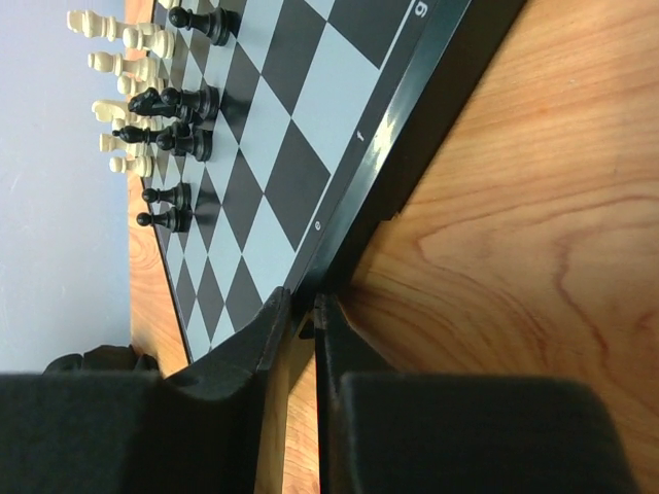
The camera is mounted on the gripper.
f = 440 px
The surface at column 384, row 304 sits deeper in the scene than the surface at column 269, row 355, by 43 mm.
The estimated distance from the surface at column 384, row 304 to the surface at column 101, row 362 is 351 mm.
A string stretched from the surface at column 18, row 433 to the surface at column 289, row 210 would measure 119 mm.
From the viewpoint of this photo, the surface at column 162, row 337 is 372 mm away.
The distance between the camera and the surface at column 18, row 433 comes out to 31 mm.
